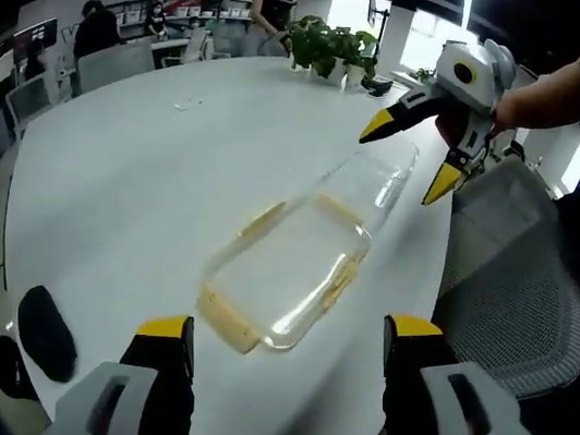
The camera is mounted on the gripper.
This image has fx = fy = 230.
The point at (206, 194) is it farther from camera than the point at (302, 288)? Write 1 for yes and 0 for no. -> 1
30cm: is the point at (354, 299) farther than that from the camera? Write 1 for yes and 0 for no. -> 0
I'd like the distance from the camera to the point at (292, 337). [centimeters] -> 17.9cm
